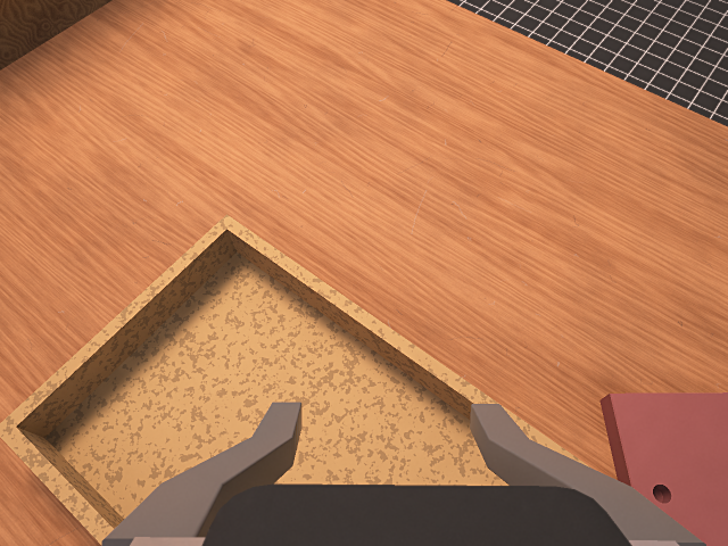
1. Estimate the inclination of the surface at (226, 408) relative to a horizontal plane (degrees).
0
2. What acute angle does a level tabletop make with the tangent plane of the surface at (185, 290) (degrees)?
90
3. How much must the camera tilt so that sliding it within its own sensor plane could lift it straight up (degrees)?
61
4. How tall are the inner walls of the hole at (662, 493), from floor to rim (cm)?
0.6
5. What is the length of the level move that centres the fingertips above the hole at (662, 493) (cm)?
10.7
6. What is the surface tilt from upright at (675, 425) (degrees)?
90
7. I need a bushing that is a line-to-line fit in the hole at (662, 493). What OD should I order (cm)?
0.7
